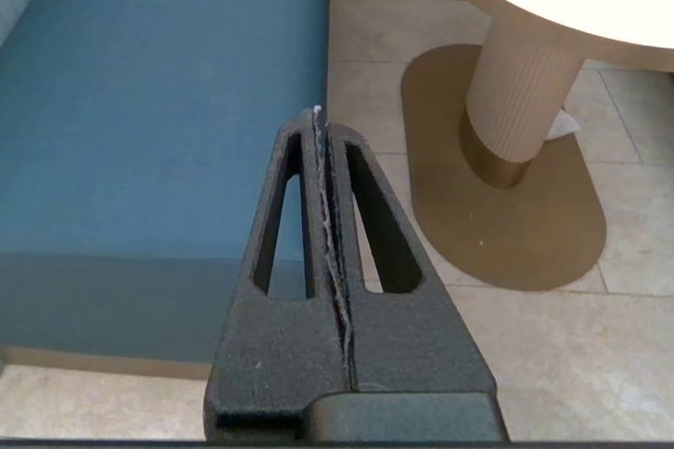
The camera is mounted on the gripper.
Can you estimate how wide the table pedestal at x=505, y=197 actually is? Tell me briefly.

Measured across, the table pedestal at x=505, y=197 comes to 39.8 cm.

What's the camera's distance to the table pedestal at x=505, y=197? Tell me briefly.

From where the picture was taken, the table pedestal at x=505, y=197 is about 119.4 cm away.

